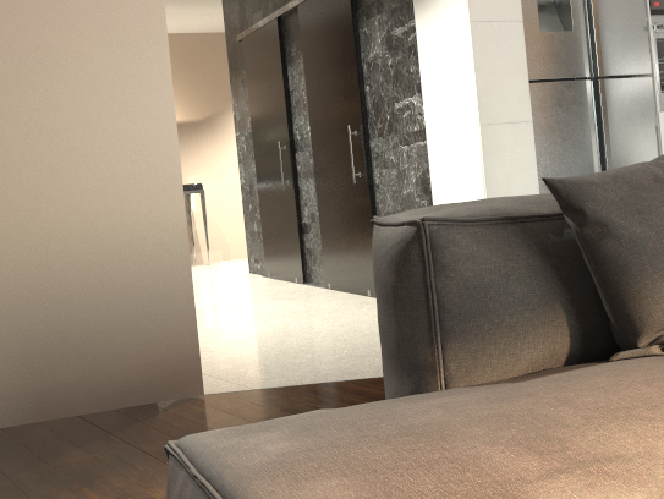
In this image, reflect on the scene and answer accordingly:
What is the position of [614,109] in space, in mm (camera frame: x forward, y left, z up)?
(5658, -1505, 745)

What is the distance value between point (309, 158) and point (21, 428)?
167 inches

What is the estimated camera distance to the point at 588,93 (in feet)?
18.3

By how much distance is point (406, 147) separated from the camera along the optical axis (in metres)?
6.10

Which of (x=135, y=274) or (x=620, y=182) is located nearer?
(x=620, y=182)

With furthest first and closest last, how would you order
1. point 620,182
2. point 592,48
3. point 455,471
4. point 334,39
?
1. point 334,39
2. point 592,48
3. point 620,182
4. point 455,471

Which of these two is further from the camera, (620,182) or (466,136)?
(466,136)

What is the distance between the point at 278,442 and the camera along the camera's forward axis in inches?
59.3

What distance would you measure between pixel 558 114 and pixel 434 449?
172 inches

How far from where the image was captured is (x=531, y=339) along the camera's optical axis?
73.3 inches

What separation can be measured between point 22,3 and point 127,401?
59.0 inches

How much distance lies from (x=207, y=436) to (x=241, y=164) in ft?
26.4

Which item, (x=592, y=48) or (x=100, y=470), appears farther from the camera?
(x=592, y=48)

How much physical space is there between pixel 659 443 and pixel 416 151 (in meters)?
4.76

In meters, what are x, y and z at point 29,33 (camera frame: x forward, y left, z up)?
(3.87, 1.09, 0.78)

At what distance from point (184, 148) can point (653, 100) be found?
667 cm

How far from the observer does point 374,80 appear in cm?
643

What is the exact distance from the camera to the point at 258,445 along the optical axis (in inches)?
59.4

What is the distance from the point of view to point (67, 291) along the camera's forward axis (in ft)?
12.9

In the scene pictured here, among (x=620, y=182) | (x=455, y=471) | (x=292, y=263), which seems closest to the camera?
(x=455, y=471)

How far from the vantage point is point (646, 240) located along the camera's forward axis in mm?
1757

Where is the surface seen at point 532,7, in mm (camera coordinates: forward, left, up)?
(5412, -1025, 1233)

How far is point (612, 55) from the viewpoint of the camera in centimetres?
565
